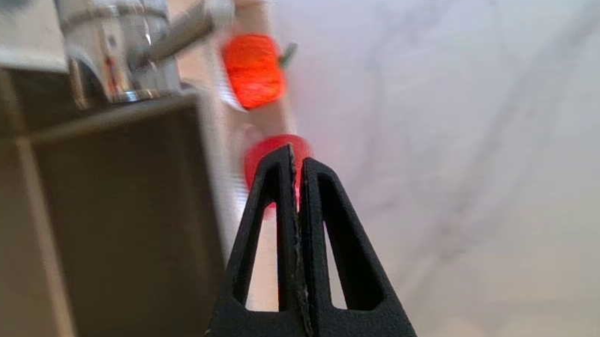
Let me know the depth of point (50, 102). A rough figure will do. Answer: about 36 cm
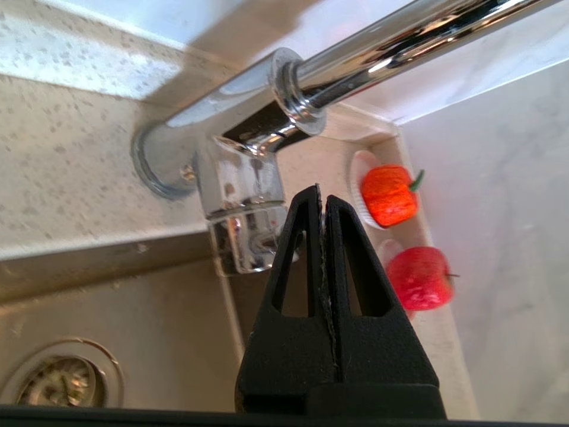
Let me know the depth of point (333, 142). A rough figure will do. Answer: about 47 cm
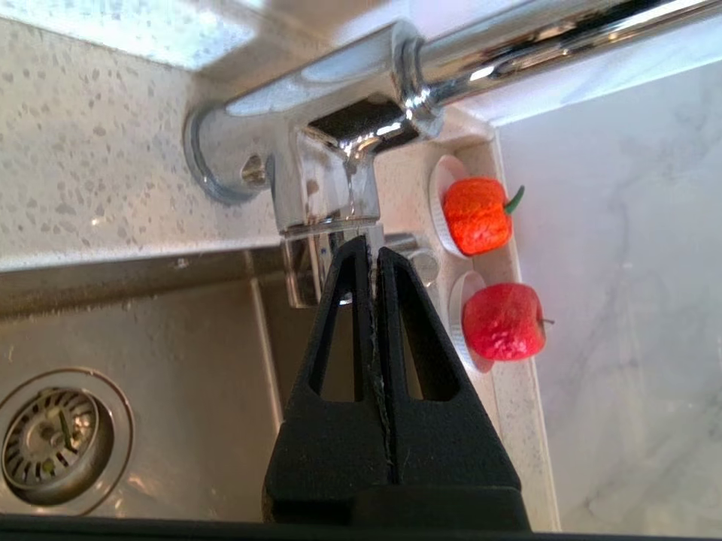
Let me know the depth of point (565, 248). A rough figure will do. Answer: about 53 cm
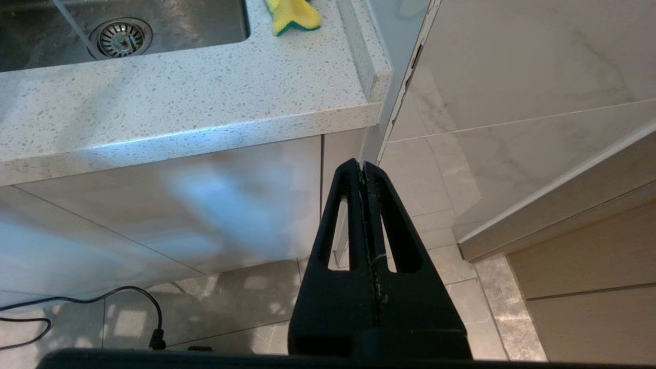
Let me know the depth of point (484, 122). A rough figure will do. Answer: about 32 cm
